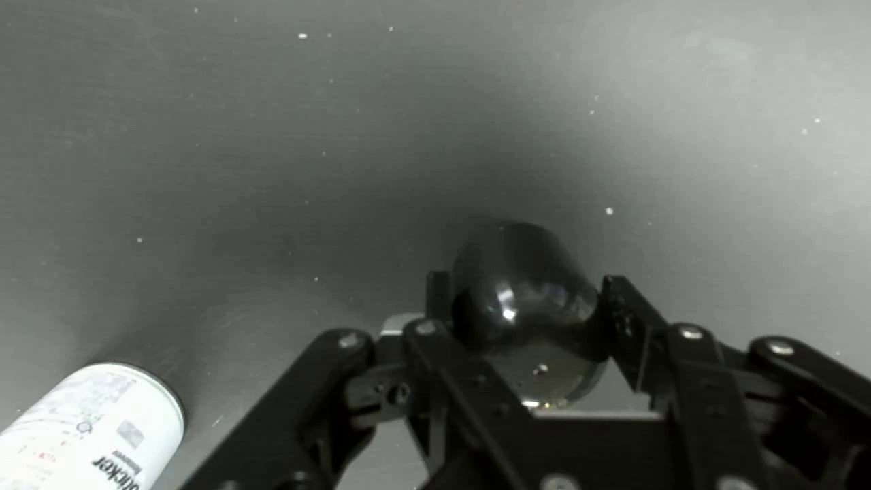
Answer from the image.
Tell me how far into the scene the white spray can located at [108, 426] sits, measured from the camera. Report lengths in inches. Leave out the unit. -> 6.9
